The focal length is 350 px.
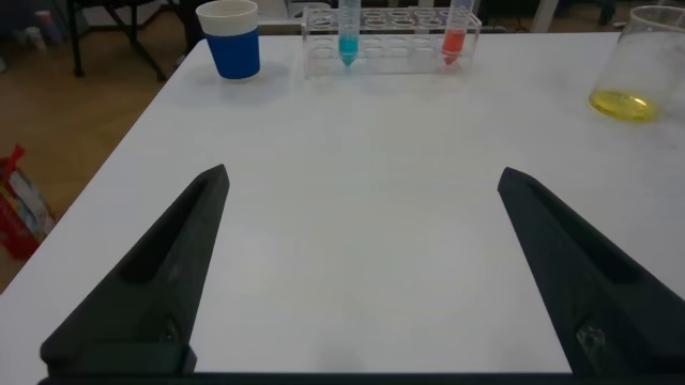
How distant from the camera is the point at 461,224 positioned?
0.963ft

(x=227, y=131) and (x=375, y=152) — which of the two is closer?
(x=375, y=152)

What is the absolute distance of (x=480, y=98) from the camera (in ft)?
1.48

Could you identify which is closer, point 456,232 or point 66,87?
point 456,232

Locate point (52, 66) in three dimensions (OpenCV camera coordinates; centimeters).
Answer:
(-186.9, -82.2, 225.2)

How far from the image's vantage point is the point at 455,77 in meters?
0.49

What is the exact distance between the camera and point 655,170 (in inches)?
13.48

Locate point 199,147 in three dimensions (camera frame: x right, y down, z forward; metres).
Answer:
(-0.149, -0.049, 0.375)

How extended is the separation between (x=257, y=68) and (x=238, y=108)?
96 millimetres

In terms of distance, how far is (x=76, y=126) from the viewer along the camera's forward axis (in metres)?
1.73

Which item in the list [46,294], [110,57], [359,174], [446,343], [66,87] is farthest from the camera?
[110,57]

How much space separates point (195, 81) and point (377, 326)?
0.42 m

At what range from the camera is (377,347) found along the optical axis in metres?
0.22

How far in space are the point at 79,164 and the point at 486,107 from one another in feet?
5.61

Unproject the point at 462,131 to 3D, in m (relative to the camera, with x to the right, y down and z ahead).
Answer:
(0.144, -0.069, 0.395)

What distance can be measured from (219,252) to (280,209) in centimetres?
6.4

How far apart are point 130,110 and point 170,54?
761mm

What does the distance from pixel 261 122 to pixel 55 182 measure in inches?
58.56

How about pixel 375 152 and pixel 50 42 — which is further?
pixel 50 42

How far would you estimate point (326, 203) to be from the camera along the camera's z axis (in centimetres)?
31.1

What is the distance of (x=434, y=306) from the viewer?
23.9cm

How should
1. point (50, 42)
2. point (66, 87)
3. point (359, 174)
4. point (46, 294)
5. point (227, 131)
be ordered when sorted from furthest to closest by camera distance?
point (50, 42)
point (66, 87)
point (227, 131)
point (359, 174)
point (46, 294)

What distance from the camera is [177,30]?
273.5cm
